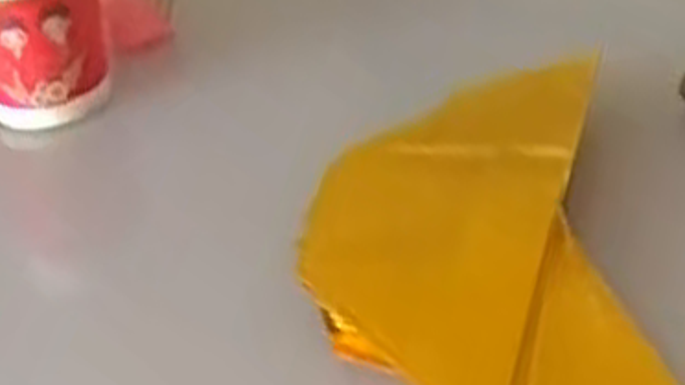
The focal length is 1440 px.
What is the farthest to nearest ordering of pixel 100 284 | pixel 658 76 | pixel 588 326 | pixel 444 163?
pixel 100 284
pixel 658 76
pixel 444 163
pixel 588 326

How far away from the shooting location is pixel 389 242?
0.473 m

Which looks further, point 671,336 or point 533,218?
point 671,336

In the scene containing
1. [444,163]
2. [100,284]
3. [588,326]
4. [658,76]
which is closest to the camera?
[588,326]

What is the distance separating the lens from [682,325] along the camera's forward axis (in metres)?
0.539

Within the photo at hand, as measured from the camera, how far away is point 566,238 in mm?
468

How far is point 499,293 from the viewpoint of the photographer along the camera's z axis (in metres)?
0.446

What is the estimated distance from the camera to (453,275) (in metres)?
0.457

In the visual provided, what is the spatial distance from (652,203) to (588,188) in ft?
0.096

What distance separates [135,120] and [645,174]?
239 millimetres

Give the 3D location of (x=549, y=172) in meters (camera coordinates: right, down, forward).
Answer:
(0.071, -0.007, 0.492)

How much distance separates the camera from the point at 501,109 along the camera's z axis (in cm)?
52.2

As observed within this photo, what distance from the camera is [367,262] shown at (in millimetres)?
465

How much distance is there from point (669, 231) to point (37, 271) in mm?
284

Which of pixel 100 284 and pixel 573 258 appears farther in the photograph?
pixel 100 284

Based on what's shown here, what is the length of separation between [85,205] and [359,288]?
0.788ft

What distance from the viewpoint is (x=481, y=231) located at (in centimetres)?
47.0

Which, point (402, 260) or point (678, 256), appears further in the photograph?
point (678, 256)

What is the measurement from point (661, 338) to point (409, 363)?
0.162m

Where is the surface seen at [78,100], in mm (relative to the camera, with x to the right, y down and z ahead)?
(-112, -39, 614)

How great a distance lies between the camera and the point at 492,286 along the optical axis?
45.0cm

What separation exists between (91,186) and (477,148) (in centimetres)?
22.4

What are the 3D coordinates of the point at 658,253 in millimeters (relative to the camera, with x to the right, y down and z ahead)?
(122, 23, 555)
